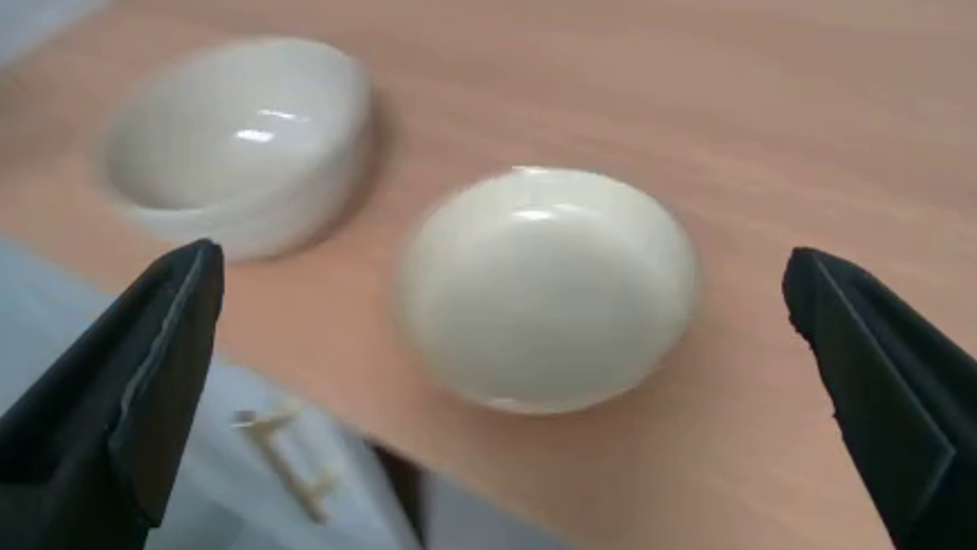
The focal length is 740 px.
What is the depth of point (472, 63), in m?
0.479
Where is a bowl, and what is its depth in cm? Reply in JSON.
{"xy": [551, 275], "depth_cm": 34.5}
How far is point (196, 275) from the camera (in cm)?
10.8
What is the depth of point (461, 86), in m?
0.463
